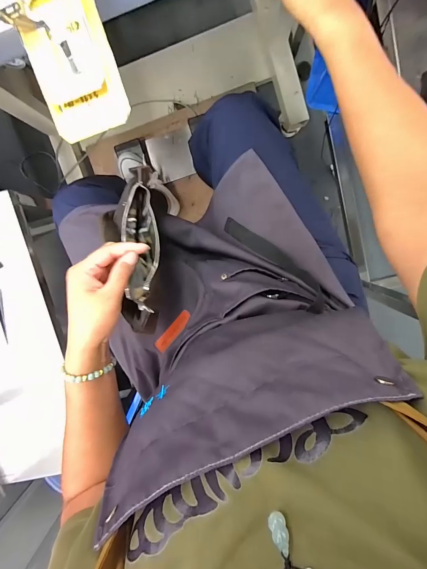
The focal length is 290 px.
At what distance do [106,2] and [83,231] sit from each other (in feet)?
1.00

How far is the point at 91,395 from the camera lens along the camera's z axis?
0.34 m

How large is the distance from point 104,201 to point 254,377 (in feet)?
1.32

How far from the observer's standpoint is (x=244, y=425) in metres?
0.20

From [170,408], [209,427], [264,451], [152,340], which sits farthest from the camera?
[152,340]

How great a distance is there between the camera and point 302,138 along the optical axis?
994 mm

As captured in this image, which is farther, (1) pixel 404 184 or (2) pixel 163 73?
(2) pixel 163 73

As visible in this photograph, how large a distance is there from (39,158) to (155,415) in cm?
112.5

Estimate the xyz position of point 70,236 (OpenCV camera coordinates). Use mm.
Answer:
(-245, -83, 500)

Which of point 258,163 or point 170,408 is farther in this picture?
point 258,163

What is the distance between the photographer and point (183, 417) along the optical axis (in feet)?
0.78

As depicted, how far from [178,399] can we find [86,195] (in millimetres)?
397

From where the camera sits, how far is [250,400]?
0.716 feet

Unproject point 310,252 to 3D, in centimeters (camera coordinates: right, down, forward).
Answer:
(14.3, -4.7, 43.0)

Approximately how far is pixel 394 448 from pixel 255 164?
15.50 inches

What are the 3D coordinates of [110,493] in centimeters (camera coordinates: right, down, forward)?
(-8.3, 16.8, 23.3)

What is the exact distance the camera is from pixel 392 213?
0.978 feet

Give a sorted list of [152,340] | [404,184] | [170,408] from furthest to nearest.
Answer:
1. [152,340]
2. [404,184]
3. [170,408]

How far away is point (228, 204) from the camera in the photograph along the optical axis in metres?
0.48

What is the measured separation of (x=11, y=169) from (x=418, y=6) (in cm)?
134.9

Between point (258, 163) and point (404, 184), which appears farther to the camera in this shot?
point (258, 163)

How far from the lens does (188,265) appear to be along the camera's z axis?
44.6 centimetres

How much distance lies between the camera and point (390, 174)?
29.2cm
